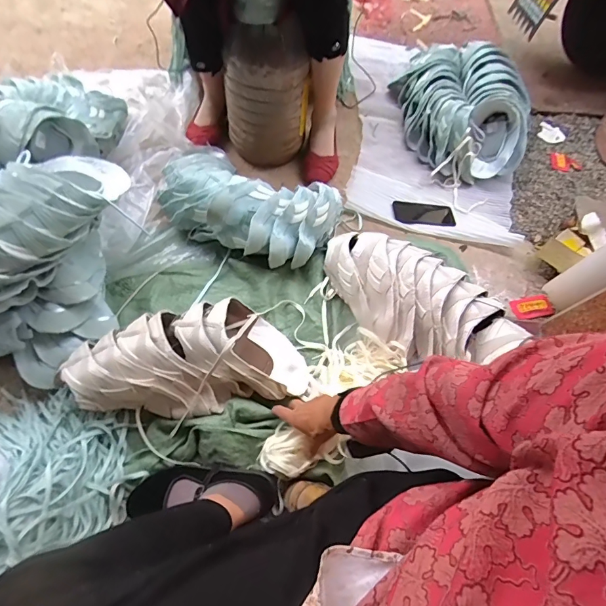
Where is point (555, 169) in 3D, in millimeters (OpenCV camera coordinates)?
(753, -399, 1189)

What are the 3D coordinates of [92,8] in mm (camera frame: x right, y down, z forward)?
(-782, -1091, 1476)

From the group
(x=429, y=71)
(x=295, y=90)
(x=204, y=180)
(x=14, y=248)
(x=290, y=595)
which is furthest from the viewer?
(x=429, y=71)

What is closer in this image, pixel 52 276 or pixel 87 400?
pixel 87 400

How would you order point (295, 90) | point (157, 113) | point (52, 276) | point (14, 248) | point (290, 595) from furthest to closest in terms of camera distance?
point (157, 113)
point (295, 90)
point (52, 276)
point (14, 248)
point (290, 595)

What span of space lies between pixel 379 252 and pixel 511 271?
416 millimetres

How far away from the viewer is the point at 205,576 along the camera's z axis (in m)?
0.310

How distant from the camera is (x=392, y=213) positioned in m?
1.030

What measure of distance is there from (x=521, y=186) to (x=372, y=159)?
43.7 centimetres

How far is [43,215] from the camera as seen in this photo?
0.632m

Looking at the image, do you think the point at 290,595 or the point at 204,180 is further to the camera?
the point at 204,180

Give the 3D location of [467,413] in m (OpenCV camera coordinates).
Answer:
(0.128, 0.086, 0.310)

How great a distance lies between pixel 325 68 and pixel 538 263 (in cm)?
72.2

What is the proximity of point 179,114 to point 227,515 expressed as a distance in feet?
3.426

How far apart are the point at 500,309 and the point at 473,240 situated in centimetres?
34.3

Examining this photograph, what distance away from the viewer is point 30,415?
724mm

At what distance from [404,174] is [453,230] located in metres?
0.240

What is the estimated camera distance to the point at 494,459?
29.9cm

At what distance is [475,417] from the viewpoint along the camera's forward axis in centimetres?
30.0

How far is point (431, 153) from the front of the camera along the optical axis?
114.3 centimetres

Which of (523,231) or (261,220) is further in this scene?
(523,231)

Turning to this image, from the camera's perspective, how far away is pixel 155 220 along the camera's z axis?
3.169ft

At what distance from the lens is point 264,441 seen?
0.693m
